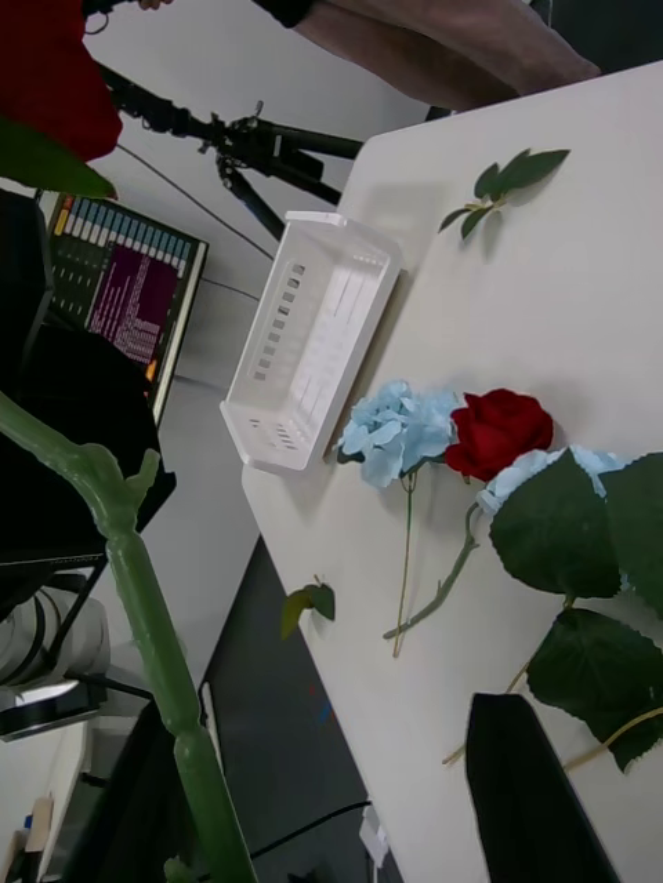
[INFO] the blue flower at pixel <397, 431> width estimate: 12.2 cm.
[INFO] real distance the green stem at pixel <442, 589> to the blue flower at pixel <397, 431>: 16.4 cm.
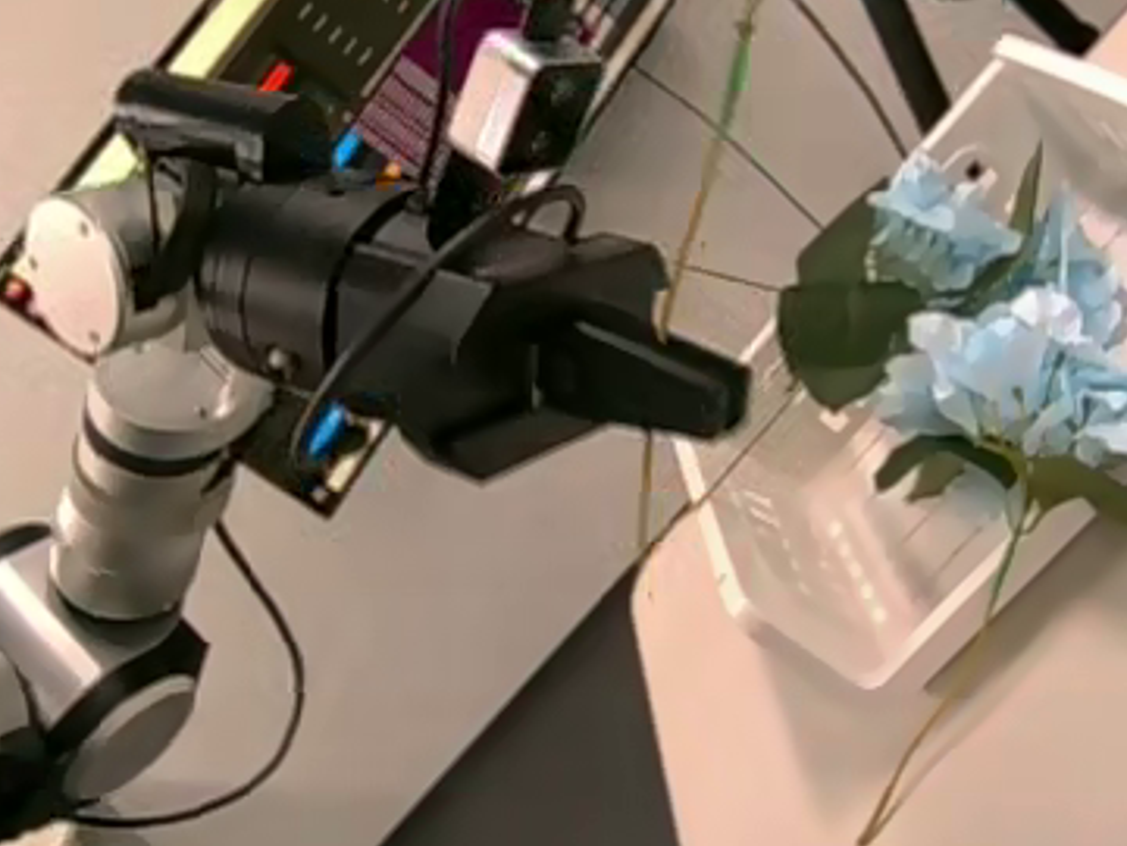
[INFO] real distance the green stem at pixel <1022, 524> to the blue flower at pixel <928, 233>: 17.8 cm.
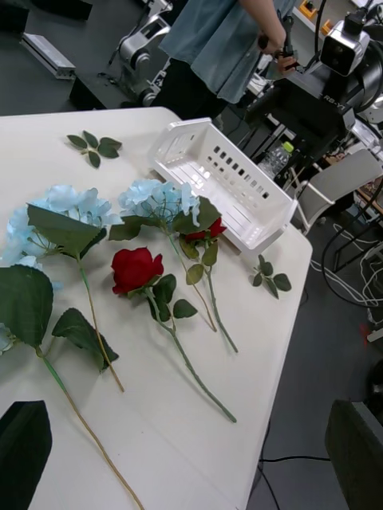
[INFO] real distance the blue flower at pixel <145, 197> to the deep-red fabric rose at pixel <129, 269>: 15.2 cm.
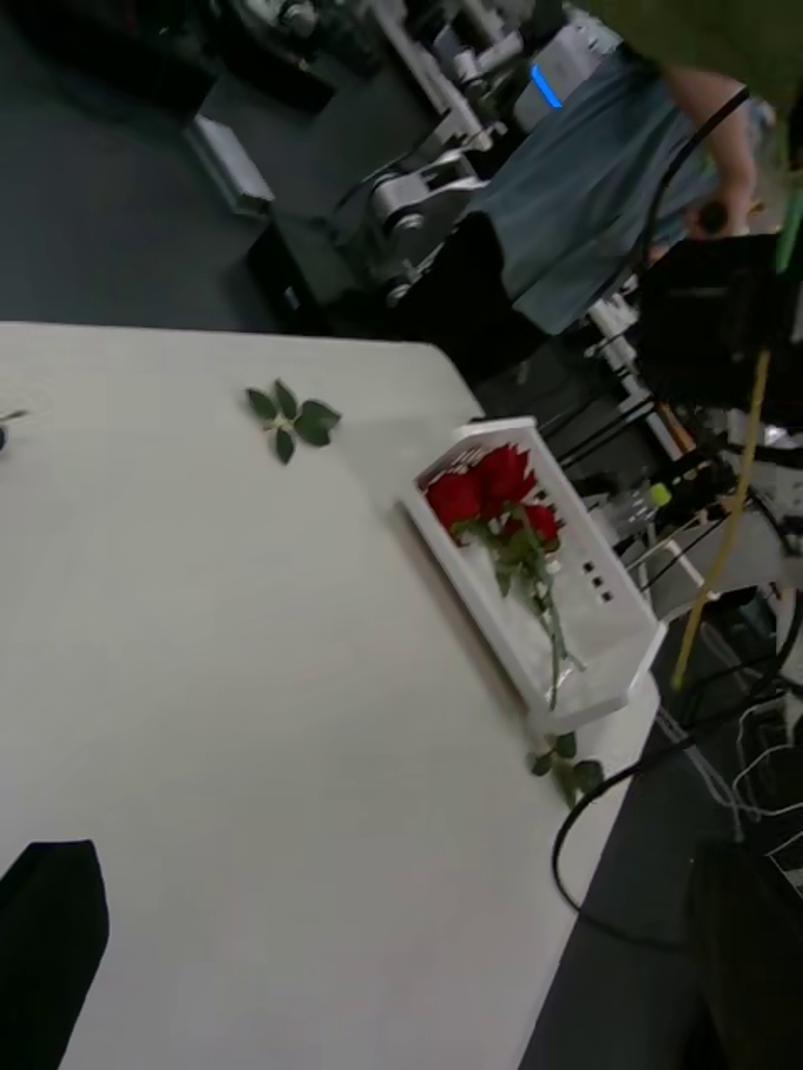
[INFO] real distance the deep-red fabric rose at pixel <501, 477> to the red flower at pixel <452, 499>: 7.1 cm.
